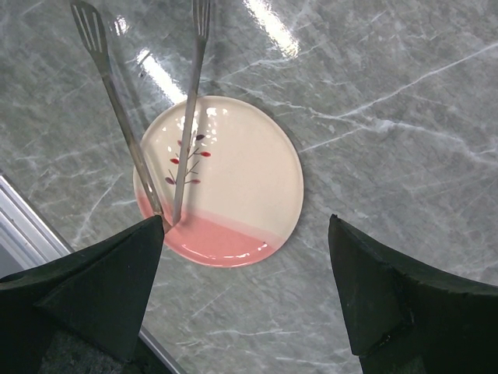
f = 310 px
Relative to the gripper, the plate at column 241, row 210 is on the left.
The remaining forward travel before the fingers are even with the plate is 13 cm.
